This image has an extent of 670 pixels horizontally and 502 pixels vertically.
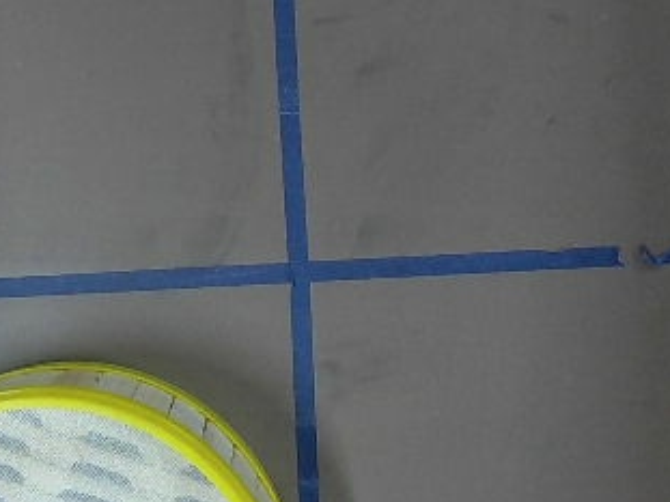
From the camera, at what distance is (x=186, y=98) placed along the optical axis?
1.562 feet

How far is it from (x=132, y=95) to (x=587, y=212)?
0.23 meters

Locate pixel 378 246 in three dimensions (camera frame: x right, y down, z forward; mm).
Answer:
(21, -2, 486)

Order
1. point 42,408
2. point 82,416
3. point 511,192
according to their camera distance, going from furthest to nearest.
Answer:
point 511,192, point 82,416, point 42,408

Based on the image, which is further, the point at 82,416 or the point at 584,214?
the point at 584,214

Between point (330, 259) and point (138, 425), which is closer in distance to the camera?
point (138, 425)

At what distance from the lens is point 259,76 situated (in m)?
0.48

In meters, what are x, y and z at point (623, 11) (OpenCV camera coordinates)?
(0.137, -0.114, 0.484)

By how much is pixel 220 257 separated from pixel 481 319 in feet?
0.43

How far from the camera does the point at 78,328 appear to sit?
48.2 cm

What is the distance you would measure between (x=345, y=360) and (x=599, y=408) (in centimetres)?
12.6

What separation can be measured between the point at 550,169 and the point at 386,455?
0.526 ft

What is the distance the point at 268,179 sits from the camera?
0.48 m

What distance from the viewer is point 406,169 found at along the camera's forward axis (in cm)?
48.4

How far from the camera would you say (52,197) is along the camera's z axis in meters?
0.48

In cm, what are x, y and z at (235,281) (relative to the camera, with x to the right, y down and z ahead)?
(-4.8, 1.5, 48.4)

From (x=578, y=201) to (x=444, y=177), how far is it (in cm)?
6.5

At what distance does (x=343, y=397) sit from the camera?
1.610ft

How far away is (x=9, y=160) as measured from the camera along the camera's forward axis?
474mm

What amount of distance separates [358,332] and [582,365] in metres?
0.11

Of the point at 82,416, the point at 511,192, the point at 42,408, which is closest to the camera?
the point at 42,408

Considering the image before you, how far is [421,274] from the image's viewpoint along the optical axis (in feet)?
1.60
